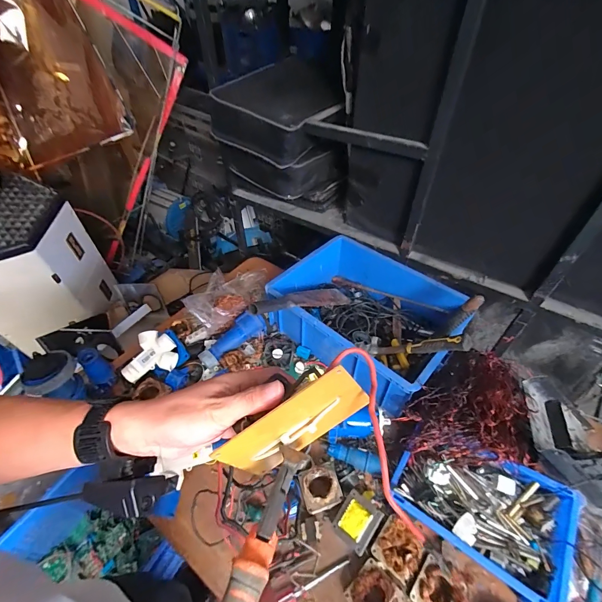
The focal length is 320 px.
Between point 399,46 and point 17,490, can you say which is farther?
point 17,490

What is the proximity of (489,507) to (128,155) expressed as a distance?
68.72 inches

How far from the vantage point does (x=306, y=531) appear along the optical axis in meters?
0.654

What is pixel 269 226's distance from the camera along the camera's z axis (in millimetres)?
2013

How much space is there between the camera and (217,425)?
0.253 meters

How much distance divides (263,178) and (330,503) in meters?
0.974

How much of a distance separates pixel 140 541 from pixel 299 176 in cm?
132.6

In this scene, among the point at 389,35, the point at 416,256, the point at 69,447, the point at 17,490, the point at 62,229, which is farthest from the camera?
the point at 17,490

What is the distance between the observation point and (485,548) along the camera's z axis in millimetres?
588

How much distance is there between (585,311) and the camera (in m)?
0.826

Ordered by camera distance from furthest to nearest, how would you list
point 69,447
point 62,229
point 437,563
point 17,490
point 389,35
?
point 17,490
point 62,229
point 389,35
point 437,563
point 69,447

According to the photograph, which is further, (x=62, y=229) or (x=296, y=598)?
(x=62, y=229)

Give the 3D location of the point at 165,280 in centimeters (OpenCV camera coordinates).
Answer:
(-66.9, -10.1, 157.8)

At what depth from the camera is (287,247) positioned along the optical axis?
206.9cm

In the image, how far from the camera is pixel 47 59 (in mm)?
1269

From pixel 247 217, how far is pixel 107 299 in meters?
0.840

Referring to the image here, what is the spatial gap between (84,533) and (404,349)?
131.7cm

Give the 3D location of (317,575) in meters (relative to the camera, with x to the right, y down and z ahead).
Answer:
(0.032, 0.538, 0.625)

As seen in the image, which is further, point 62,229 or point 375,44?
point 62,229

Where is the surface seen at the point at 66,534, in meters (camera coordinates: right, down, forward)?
(-0.844, 0.841, 1.146)

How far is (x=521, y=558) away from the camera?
22.36 inches

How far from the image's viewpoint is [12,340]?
1.215 metres

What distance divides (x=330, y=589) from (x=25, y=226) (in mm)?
1301
